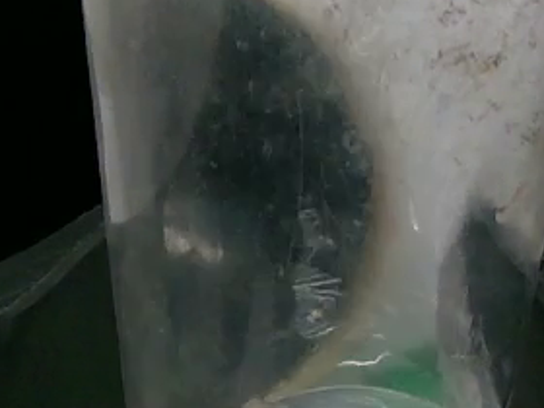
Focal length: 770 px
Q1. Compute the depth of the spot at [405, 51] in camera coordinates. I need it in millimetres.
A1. 83 millimetres

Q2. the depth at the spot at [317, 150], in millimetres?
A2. 90 millimetres

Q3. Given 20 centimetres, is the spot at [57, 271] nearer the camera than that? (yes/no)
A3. Yes

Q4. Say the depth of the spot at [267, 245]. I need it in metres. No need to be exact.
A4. 0.10 metres

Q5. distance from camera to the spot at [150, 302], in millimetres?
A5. 110 millimetres

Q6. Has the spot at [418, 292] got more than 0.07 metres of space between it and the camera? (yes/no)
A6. Yes

